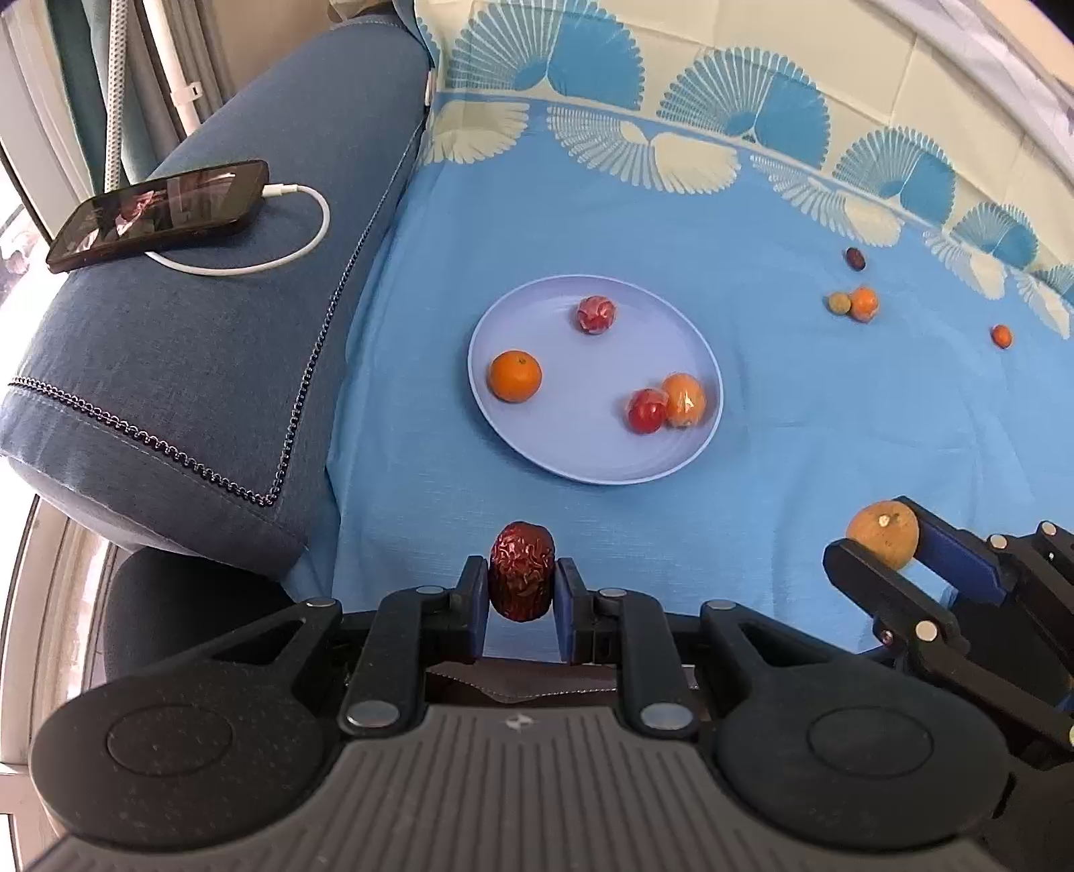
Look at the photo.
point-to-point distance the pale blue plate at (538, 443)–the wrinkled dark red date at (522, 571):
0.23 m
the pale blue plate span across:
0.20 m
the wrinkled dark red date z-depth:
0.14 m
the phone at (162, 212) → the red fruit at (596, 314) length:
0.34 m
